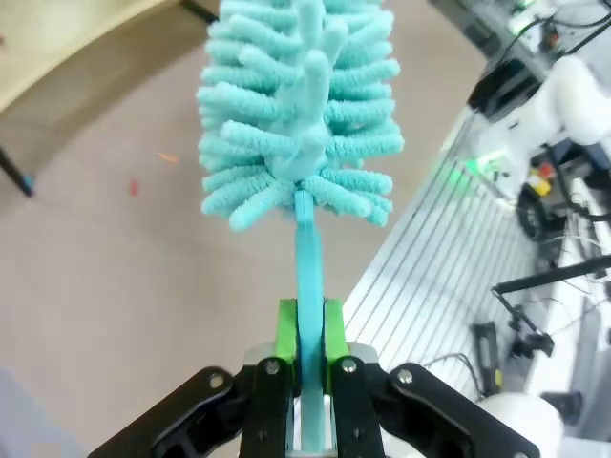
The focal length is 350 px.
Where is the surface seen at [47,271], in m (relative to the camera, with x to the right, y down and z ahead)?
(-0.317, 0.046, 0.338)

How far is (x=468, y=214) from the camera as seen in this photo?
31.39 inches

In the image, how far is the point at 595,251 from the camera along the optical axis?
0.831m

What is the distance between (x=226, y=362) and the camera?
394 mm

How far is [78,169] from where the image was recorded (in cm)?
38.0

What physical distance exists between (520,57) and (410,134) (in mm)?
1471

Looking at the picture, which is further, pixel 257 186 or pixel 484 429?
pixel 257 186

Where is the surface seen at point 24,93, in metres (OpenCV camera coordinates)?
(-0.265, -0.132, 0.226)

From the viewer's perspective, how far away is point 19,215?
13.23 inches

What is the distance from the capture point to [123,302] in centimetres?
36.7

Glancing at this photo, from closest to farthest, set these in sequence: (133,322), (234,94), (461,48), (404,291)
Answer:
(234,94) < (133,322) < (404,291) < (461,48)

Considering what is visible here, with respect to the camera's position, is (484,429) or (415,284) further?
(415,284)

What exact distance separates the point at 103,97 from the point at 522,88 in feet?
7.512

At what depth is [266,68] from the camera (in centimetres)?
11.0

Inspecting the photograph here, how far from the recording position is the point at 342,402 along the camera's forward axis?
8.8cm

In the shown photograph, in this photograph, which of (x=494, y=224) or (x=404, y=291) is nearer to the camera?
(x=404, y=291)

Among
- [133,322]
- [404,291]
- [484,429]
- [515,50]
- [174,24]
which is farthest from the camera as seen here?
[515,50]

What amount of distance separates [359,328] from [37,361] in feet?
1.724

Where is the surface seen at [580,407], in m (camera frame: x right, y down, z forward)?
(0.625, 0.396, 0.532)

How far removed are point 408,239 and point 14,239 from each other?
698mm

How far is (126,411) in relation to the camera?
33.3 centimetres

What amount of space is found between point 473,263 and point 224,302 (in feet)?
2.001

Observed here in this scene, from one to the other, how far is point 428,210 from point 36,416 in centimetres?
81.3
